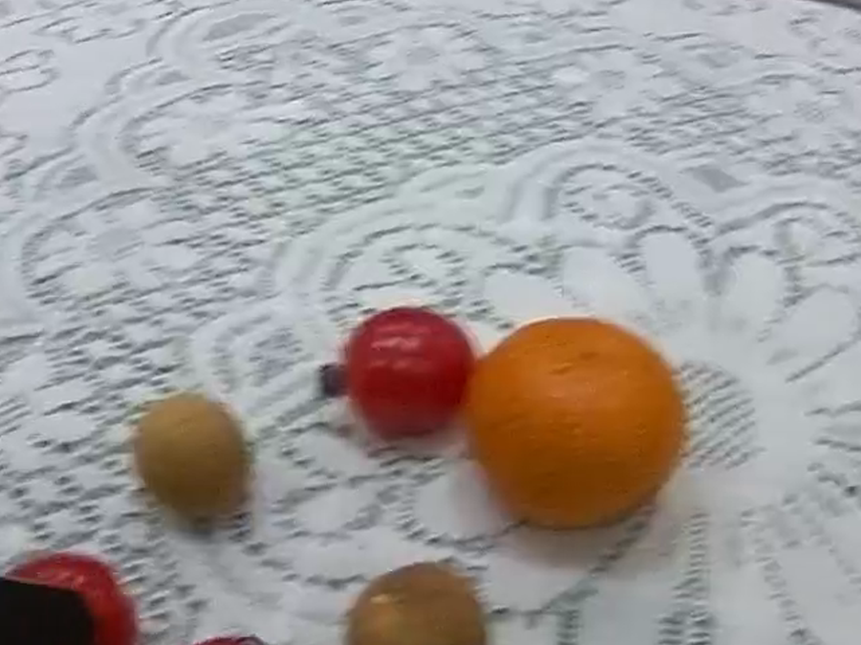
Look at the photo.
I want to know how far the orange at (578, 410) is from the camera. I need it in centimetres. 19.8 centimetres.
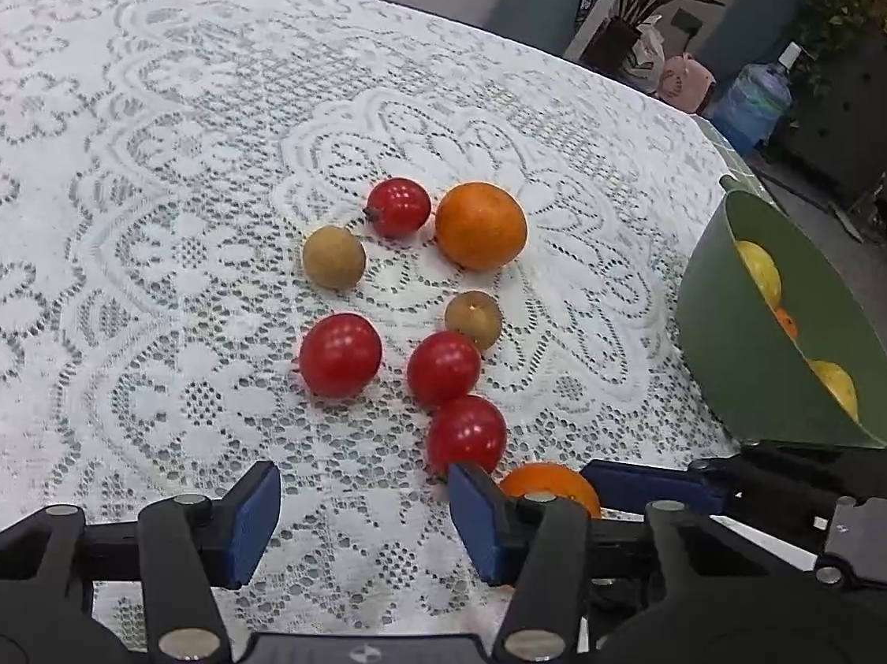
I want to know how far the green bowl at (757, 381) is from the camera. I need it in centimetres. 26.0 centimetres.
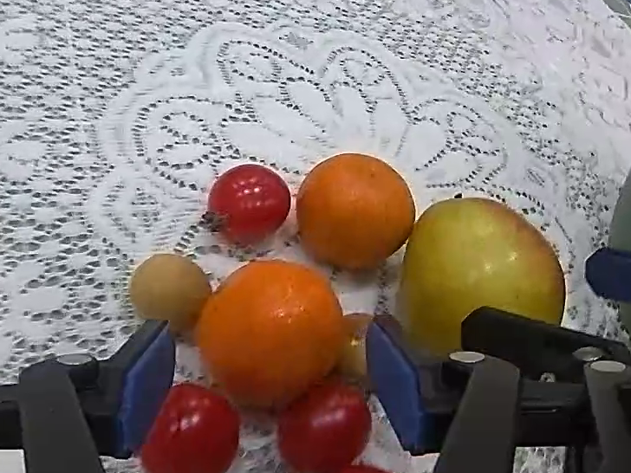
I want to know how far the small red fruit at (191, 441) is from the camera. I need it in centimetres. 17.0 centimetres.
